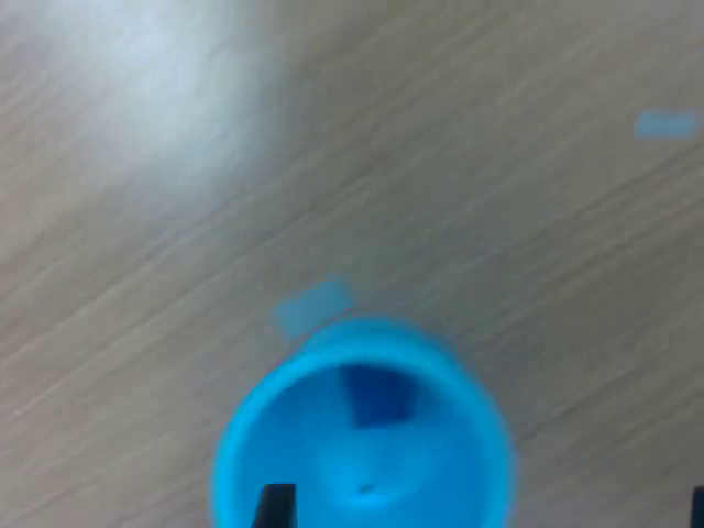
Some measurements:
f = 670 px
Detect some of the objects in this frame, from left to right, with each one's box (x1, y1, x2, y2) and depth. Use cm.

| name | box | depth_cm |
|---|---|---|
| blue plastic cup | [211, 319, 514, 528] | 29.6 |
| blue tape piece | [273, 277, 354, 339] | 29.5 |
| blue tape piece | [634, 111, 700, 140] | 27.6 |

